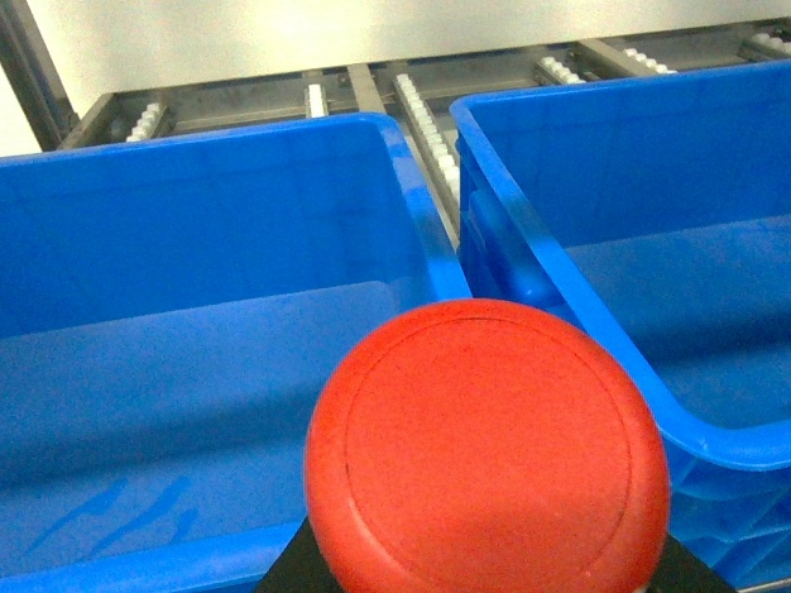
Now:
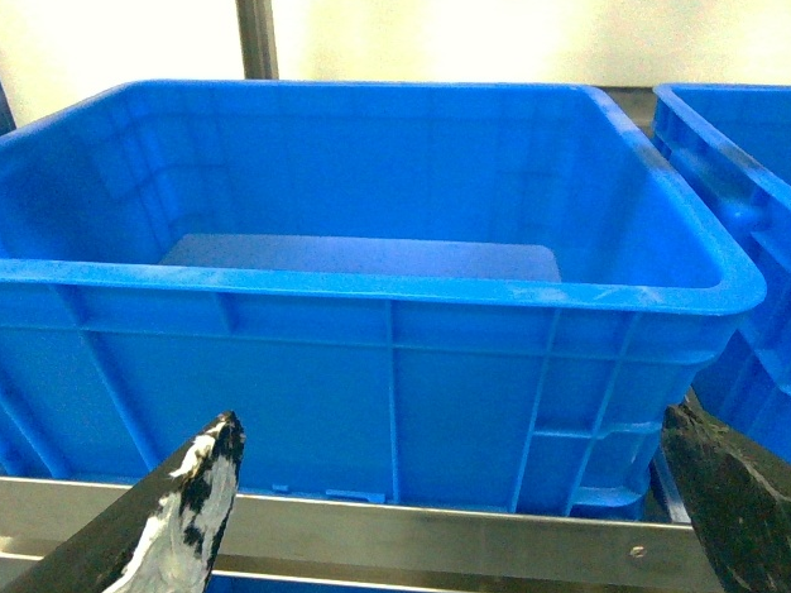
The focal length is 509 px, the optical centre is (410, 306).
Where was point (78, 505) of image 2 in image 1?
out of view
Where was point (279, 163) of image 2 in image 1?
[44, 253]
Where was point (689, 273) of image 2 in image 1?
hidden
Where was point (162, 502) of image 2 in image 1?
out of view
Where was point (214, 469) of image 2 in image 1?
out of view
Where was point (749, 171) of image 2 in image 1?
[534, 240]
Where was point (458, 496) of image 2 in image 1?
out of view
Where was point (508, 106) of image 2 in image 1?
[296, 150]
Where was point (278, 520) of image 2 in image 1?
out of view
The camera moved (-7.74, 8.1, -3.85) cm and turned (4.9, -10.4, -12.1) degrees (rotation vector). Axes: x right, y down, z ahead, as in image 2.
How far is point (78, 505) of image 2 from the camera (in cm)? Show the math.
Match in image 1: out of view, so can't triangulate
Depth by eye ≈ 29.7 cm
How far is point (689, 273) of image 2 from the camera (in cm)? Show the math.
Match in image 1: hidden, so can't triangulate
Depth by eye ≈ 22.8 cm
